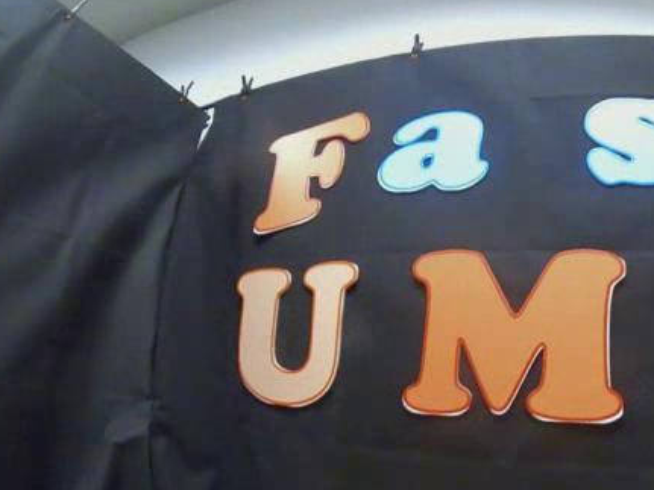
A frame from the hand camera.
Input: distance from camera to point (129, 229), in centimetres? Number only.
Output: 128.8
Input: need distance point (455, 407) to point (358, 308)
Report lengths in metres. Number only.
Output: 0.285
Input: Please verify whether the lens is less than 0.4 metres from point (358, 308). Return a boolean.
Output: false
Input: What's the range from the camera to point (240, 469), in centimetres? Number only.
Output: 96.8
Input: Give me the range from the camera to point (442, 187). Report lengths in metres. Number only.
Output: 0.959
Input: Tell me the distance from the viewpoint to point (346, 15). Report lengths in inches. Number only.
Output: 68.2
